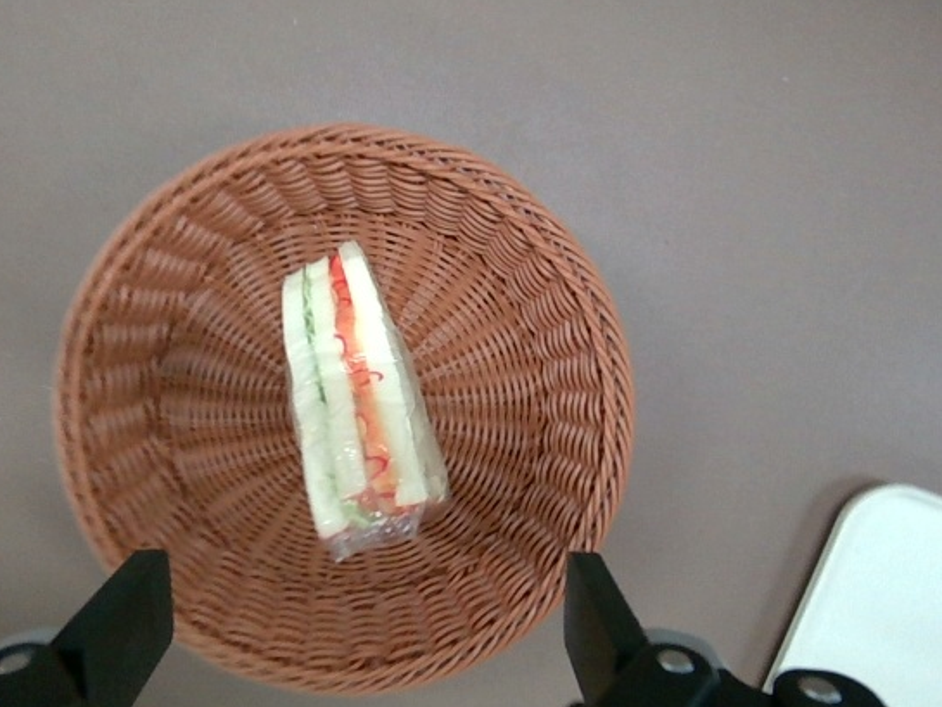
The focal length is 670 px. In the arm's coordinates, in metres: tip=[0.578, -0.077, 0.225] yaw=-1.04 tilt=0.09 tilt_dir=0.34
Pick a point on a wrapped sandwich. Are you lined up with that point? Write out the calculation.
Wrapped sandwich: at (355, 403)
Where the gripper would land: (387, 452)
Gap right in the image ~ -0.014 m
Gap up in the image ~ 0.020 m
Image right, in the arm's axes = (cos(yaw), sin(yaw)) = (cos(-1.04), sin(-1.04)) = (0.506, -0.862)
Image up, in the arm's axes = (-sin(yaw), cos(yaw)) = (0.862, 0.506)
Move = gap right * image right + gap up * image up = -0.014 * (0.506, -0.862) + 0.020 * (0.862, 0.506) = (0.010, 0.022) m
Target = tip + move = (0.578, -0.077) + (0.010, 0.022) = (0.588, -0.055) m
Length of the move = sqrt(0.010**2 + 0.022**2) = 0.024 m
Lined up (within 0.02 m)? 0.024 >= 0.02, so no
